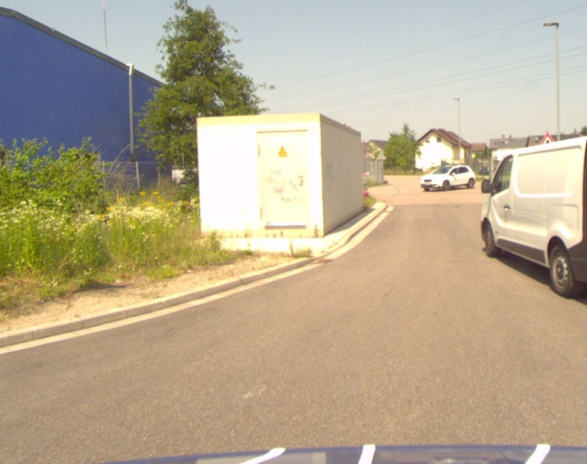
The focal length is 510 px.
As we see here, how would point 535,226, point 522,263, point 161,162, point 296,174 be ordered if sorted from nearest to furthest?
point 535,226 < point 522,263 < point 296,174 < point 161,162

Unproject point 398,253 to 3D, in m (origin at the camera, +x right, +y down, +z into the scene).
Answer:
(2.29, 0.45, 10.77)

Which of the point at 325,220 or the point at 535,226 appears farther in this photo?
the point at 325,220

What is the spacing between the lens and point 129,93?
26.9m

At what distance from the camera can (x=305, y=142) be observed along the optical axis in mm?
11902

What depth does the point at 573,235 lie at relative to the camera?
547 centimetres

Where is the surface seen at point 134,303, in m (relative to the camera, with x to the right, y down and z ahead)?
(-2.09, 0.94, 7.55)

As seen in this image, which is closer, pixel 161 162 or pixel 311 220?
pixel 311 220

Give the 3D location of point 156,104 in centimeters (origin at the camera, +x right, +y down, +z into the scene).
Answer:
(-620, -605, 2505)

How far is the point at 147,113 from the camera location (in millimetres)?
28473

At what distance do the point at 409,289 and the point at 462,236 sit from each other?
559cm

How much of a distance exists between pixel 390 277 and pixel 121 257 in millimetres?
4457

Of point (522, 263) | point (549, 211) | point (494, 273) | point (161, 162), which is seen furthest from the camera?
point (161, 162)

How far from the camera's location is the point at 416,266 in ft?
30.8

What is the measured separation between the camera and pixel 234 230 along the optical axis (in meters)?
12.6

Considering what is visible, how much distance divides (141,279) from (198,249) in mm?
1682

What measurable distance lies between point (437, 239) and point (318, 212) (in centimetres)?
305

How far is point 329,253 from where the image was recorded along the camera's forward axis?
438 inches

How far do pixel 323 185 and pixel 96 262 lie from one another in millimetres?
5074

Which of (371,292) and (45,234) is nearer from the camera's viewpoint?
(371,292)

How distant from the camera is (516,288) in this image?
7125 millimetres

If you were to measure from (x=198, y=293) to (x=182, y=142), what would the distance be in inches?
683

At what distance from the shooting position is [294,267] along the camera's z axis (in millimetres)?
9736
